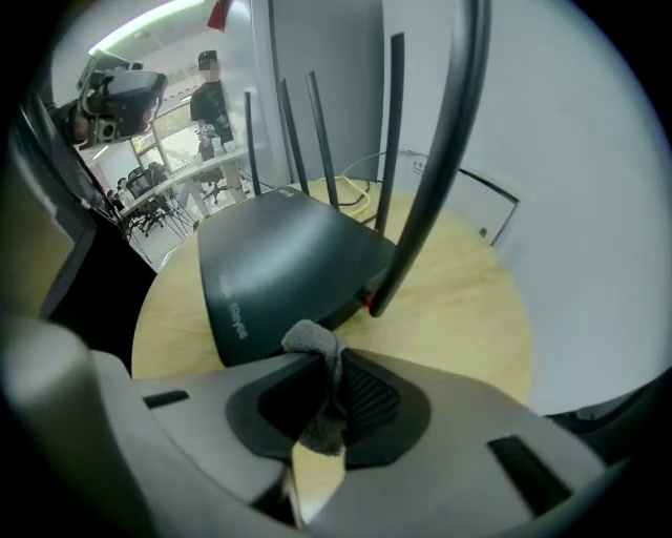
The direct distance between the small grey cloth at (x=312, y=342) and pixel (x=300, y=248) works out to 8.4 cm.
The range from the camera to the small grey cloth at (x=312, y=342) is 9.8 cm.
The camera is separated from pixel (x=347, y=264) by 13.0 cm.
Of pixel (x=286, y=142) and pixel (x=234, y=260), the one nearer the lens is pixel (x=234, y=260).
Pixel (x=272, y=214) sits 19.2 cm from the camera.
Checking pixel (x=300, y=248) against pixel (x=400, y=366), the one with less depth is pixel (x=400, y=366).
